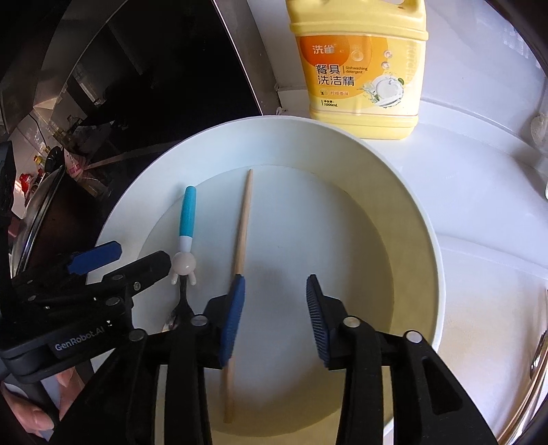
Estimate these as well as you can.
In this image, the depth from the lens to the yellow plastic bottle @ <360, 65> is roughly 14.1 cm.
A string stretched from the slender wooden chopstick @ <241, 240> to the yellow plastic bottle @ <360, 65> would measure 20.3 cm.
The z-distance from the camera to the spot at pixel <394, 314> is 12.3 cm.
